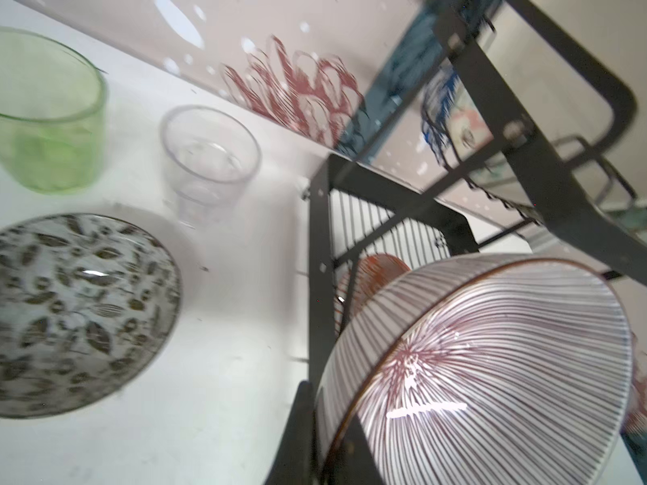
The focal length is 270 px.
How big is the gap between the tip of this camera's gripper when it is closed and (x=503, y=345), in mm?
84

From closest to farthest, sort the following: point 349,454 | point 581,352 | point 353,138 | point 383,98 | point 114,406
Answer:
point 349,454 → point 581,352 → point 114,406 → point 383,98 → point 353,138

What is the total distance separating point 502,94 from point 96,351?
0.306m

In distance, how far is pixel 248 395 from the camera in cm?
24.4

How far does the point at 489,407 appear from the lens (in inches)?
4.86

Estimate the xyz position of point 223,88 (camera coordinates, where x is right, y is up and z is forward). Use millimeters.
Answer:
(-158, 228, 425)

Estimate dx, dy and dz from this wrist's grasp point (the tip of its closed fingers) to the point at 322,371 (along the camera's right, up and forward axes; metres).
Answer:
(0.001, -0.051, 0.135)

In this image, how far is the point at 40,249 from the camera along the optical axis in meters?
0.183

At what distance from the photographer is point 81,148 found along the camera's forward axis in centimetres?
20.6

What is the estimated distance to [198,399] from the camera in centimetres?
22.4

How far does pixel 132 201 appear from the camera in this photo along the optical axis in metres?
0.267

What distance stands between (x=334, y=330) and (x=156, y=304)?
143 mm

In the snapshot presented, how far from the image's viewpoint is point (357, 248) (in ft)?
0.786

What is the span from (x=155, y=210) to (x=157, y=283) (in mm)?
95

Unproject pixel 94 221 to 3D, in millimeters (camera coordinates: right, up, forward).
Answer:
(-163, 14, 192)

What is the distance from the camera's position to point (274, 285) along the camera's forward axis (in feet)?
1.002

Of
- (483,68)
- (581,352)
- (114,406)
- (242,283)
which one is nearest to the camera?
(581,352)

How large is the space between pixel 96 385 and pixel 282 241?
0.682 feet

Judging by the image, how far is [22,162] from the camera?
0.635 feet

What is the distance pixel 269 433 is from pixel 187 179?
8.37 inches

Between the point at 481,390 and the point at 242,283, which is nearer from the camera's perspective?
the point at 481,390

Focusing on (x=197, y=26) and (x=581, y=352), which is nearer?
(x=581, y=352)

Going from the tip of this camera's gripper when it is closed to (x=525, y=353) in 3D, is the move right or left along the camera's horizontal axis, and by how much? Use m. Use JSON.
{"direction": "right", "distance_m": 0.088}

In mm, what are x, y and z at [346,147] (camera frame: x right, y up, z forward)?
(45, 172, 527)

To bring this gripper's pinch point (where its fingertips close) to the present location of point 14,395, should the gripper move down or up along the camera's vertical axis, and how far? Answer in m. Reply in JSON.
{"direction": "down", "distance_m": 0.030}

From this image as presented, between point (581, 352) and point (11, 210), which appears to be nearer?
point (581, 352)
